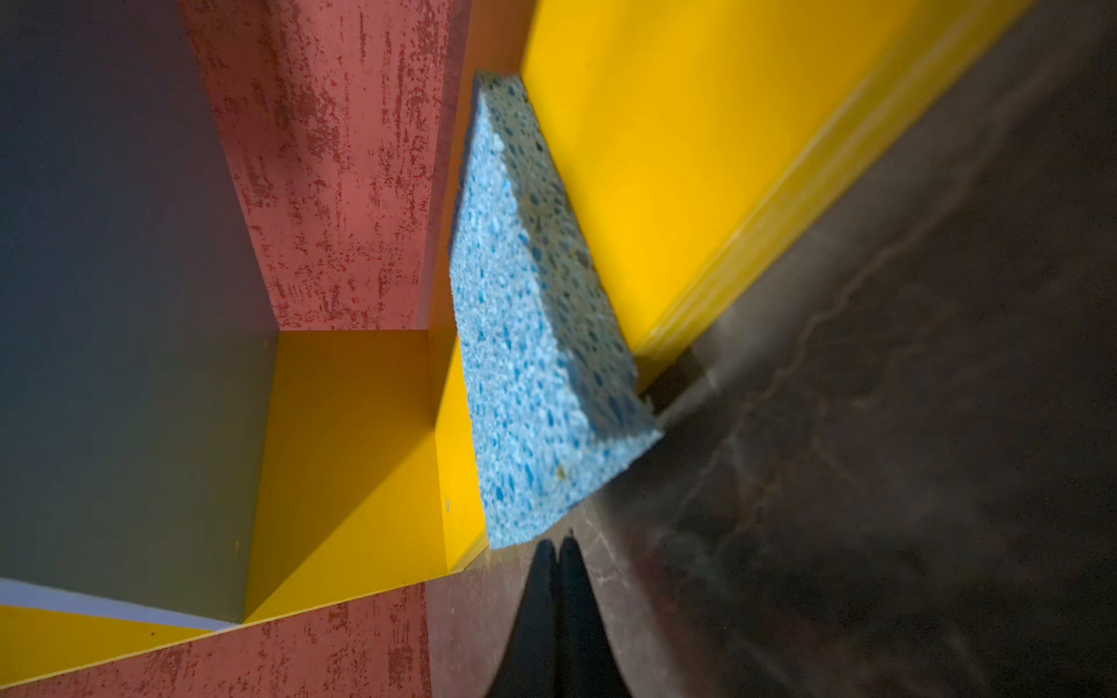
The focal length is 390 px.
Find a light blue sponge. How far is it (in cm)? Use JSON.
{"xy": [525, 362], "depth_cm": 8.7}
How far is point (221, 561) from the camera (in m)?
0.201
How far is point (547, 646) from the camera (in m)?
0.064
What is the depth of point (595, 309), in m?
0.079
